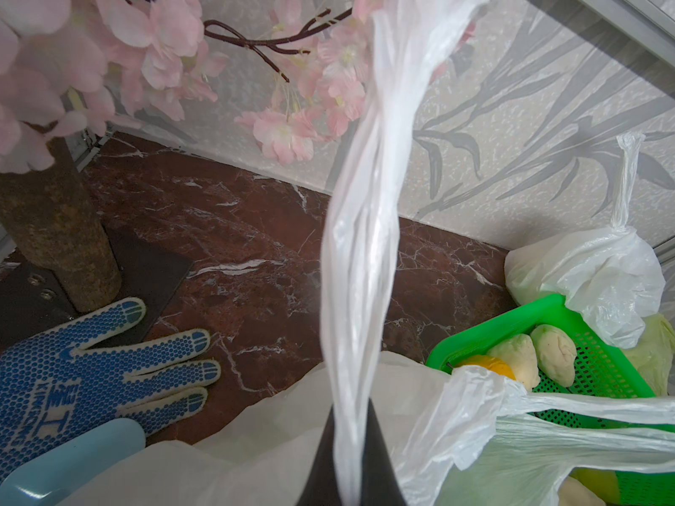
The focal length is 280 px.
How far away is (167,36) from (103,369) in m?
0.28

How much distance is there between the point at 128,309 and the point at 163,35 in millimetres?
263

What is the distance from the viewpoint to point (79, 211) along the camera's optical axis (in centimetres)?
22.8

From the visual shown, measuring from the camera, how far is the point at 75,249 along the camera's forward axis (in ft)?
0.80

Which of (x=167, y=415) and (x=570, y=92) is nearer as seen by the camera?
(x=167, y=415)

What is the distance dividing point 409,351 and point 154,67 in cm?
39.9

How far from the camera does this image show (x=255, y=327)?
36.2 centimetres

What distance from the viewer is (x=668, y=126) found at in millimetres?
454

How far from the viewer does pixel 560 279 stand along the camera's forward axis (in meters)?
0.44

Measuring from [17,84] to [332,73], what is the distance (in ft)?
0.44

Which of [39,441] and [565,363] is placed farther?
[565,363]

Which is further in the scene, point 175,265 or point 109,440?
point 175,265

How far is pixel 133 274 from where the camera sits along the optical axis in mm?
347

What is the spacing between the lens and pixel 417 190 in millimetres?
569

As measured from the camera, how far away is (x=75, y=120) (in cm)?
13.7

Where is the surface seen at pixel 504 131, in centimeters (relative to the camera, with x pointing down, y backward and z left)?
(-19.7, -47.4, -29.1)

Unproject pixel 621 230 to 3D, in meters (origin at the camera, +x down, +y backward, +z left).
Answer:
(-0.034, -0.433, -0.461)
